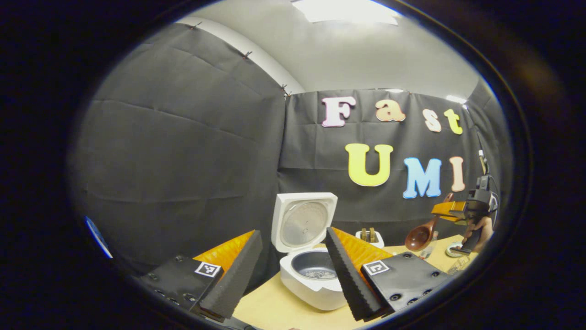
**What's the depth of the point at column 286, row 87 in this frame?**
It's about 1424 millimetres away.

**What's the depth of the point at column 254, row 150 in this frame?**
It's about 973 millimetres away.

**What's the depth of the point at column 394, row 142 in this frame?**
It's about 891 millimetres away.

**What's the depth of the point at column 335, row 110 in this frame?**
It's about 1139 millimetres away.

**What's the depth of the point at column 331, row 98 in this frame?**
It's about 1183 millimetres away.

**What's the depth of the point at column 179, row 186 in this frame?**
It's about 508 millimetres away.

